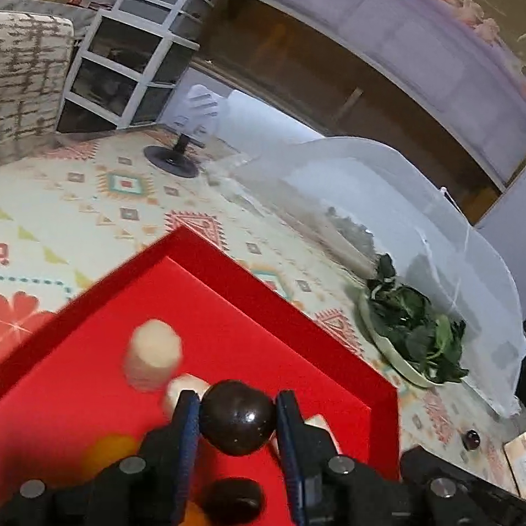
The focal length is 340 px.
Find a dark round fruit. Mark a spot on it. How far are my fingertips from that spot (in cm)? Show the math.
Where the fingertips would meet: pixel (239, 399), depth ~ 13.1 cm
Dark round fruit: pixel (236, 417), depth ~ 11.4 cm
Forward = object depth - fingertip depth = 11.4 - 13.1 = -1.7 cm
Right of the fingertips ~ -0.1 cm
Down from the fingertips ~ 0.2 cm
Distance = sqrt(forward**2 + right**2 + down**2) = sqrt((-1.7)**2 + (-0.1)**2 + 0.2**2) = 1.7 cm
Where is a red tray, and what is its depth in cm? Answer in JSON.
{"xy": [110, 324], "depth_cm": 19.9}
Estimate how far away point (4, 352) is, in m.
0.15
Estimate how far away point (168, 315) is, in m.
0.23
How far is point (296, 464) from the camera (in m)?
0.08
